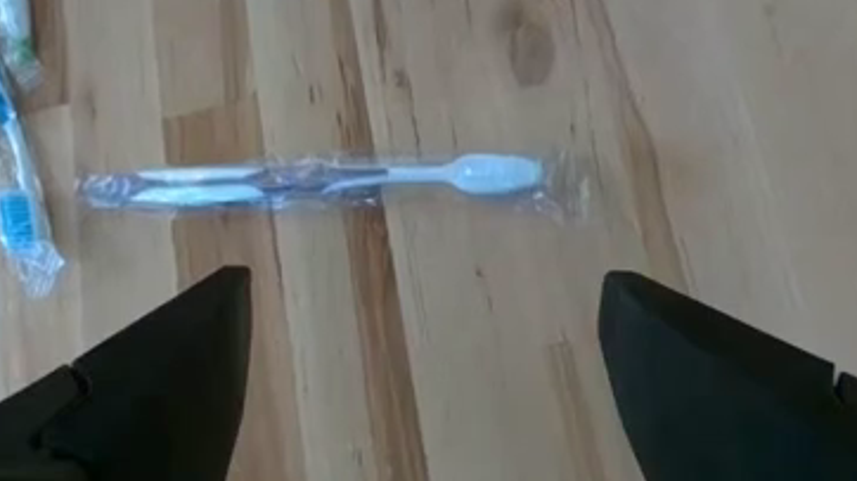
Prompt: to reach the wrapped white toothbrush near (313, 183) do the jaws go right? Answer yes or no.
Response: no

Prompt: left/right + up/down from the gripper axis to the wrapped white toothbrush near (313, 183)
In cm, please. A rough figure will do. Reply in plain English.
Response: You'd move 3 cm left and 5 cm down.

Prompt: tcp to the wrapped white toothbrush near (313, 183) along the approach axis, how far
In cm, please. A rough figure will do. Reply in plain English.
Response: Close to 18 cm.

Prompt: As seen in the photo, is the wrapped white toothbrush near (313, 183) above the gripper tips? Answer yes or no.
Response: Yes.

